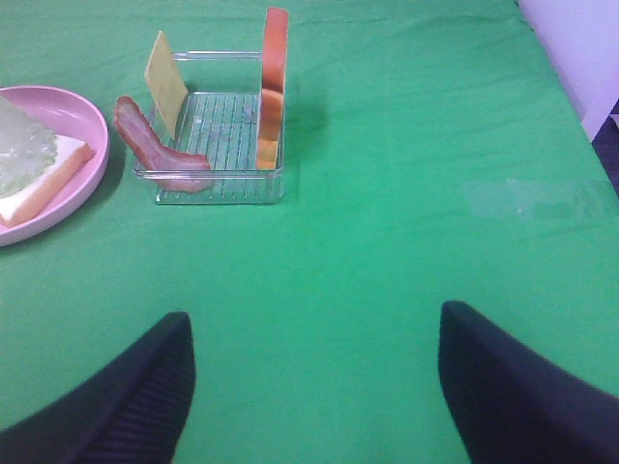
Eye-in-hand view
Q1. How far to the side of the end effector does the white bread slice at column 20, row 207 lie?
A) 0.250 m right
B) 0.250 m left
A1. B

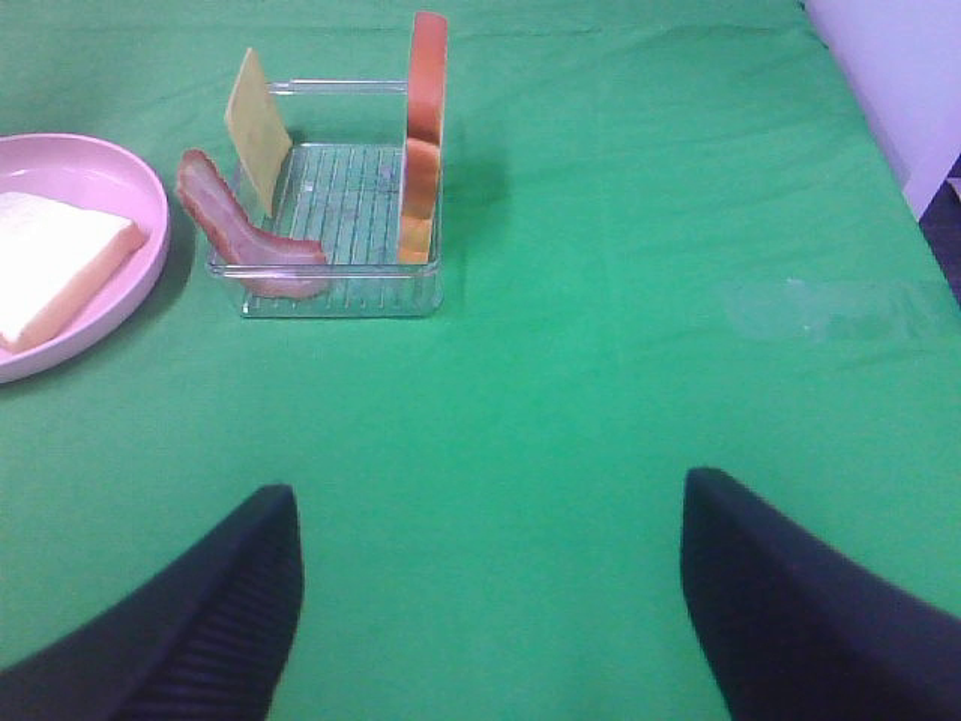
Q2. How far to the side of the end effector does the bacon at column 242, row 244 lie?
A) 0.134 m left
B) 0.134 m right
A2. A

